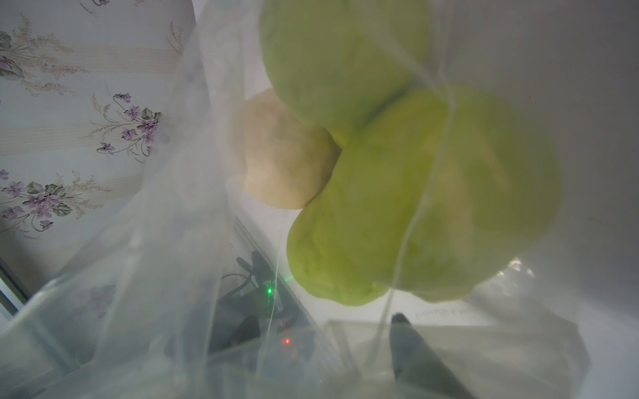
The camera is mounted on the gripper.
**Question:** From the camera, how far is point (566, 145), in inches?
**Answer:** 3.1

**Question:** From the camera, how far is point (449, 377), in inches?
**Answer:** 2.4

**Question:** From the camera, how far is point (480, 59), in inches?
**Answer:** 3.5

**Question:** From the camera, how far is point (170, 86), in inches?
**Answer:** 17.8

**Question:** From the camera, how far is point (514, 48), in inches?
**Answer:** 3.2

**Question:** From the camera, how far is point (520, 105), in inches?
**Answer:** 3.3

